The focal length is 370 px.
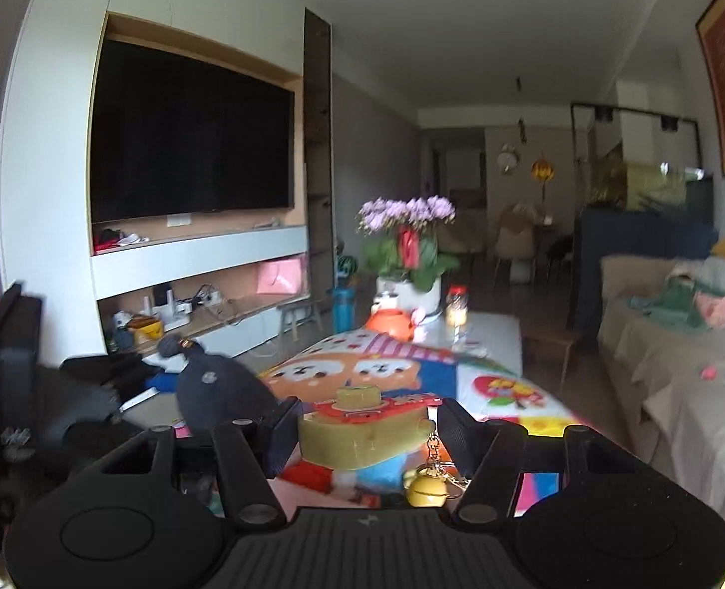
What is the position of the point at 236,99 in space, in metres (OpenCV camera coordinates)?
(-0.821, -1.284, 2.096)

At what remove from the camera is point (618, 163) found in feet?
6.424

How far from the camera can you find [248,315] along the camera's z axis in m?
2.264

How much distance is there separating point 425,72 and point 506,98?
145.5 centimetres

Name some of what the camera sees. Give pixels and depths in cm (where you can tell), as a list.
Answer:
- grey sofa [673, 349]: 90.8 cm
- glass jar [456, 306]
- large dark television [188, 134]: 181.8 cm

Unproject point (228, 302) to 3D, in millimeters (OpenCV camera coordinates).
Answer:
(-910, 49, 2413)

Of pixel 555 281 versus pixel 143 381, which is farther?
pixel 555 281

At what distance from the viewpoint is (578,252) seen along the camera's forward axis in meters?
2.043

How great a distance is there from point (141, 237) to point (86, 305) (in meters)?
0.480

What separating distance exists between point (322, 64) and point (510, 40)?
1.933m

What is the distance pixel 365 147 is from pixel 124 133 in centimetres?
292.7

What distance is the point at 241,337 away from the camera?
7.254 feet

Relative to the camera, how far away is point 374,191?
4.198 metres

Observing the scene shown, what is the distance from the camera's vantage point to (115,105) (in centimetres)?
135.4

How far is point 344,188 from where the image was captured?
3553 millimetres

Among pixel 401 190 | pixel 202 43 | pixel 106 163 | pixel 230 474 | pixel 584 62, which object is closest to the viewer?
pixel 230 474

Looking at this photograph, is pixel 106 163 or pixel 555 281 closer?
pixel 106 163

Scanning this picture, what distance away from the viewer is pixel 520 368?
3.270ft
